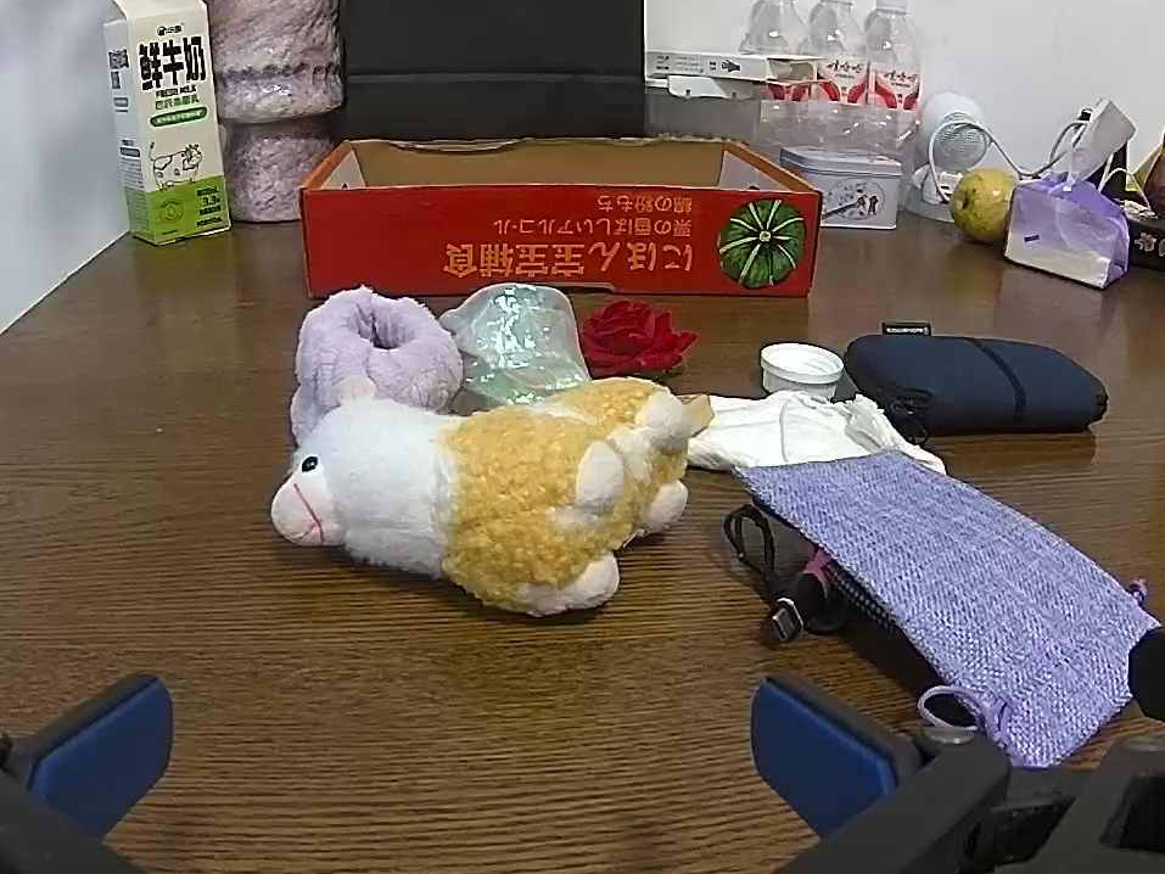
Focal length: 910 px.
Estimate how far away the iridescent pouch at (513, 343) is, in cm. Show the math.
True size ~ 5.0 cm
Opposite edges: (460, 352), (577, 333)
Apparent size = sqrt((577 - 460)**2 + (352 - 333)**2) = 119 px
Depth = focal length * true size / apparent size = 910 * 5.0 / 119 = 38.2 cm
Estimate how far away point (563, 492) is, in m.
0.250
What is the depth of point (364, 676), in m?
0.258
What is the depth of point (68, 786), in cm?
10.2
